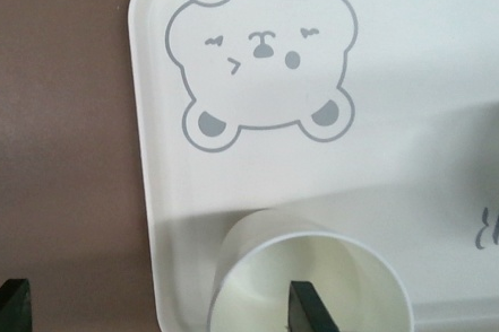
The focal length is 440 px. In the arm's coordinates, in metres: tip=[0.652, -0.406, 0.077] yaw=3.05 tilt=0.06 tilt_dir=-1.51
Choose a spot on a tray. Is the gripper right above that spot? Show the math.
Tray: pixel (350, 84)
Spot straight below the gripper: (169, 247)
Gap right in the image ≈ 0.099 m
Gap up in the image ≈ 0.087 m
Image right, in the arm's axes = (cos(yaw), sin(yaw)) = (cos(3.05), sin(3.05)) = (-0.996, 0.091)
Image up, in the arm's axes = (-sin(yaw), cos(yaw)) = (-0.091, -0.996)
Move = gap right × image right + gap up × image up = 0.099 × (-0.996, 0.091) + 0.087 × (-0.091, -0.996) = (-0.107, -0.078) m
New position = tip + move = (0.652, -0.406) + (-0.107, -0.078) = (0.545, -0.484) m
Distance to move = √((-0.107)² + (-0.078)²) = 0.132 m
Lined up (within 0.02 m)? 0.132 ≥ 0.02, so no
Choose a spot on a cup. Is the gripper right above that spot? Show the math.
Cup: pixel (333, 255)
Spot straight below the gripper: (169, 247)
Gap right in the image ≈ 0.089 m
Gap up in the image ≈ -0.006 m
Image right, in the arm's axes = (cos(yaw), sin(yaw)) = (cos(3.05), sin(3.05)) = (-0.996, 0.091)
Image up, in the arm's axes = (-sin(yaw), cos(yaw)) = (-0.091, -0.996)
Move = gap right × image right + gap up × image up = 0.089 × (-0.996, 0.091) + (-0.006) × (-0.091, -0.996) = (-0.088, 0.014) m
New position = tip + move = (0.652, -0.406) + (-0.088, 0.014) = (0.564, -0.392) m
Distance to move = √((-0.088)² + 0.014²) = 0.089 m
Lined up (within 0.02 m)? 0.089 ≥ 0.02, so no
